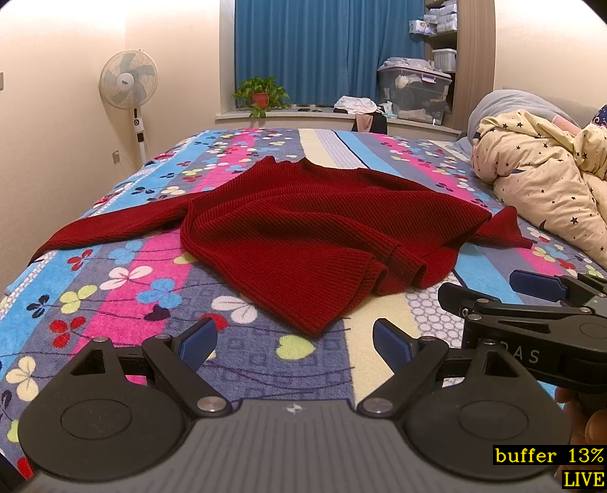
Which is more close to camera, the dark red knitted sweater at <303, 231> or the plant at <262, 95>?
the dark red knitted sweater

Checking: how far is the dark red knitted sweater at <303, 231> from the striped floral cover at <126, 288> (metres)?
~0.28 meters

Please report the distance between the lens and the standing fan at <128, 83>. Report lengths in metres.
~1.37 meters

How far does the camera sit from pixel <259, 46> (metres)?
~2.09 meters

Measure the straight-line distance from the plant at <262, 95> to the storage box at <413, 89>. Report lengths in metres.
~1.21 meters

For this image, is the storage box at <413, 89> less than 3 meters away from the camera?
yes

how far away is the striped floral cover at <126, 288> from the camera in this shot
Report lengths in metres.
~0.35 meters

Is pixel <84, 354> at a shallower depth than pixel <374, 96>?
yes

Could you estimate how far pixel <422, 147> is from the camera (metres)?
~1.33 meters

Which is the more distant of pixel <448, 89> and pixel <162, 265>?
pixel <448, 89>

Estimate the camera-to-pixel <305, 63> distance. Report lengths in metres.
~2.19 meters

